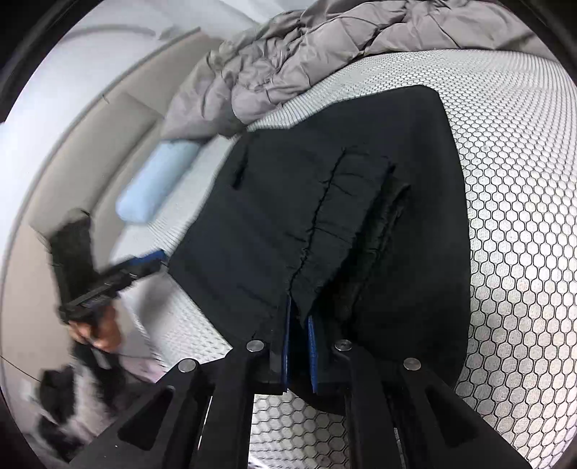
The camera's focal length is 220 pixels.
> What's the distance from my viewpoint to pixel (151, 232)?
595 mm.
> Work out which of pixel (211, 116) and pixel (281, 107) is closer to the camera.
Pixel (281, 107).
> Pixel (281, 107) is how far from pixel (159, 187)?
518 mm.
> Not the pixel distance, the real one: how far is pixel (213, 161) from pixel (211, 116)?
251 mm.
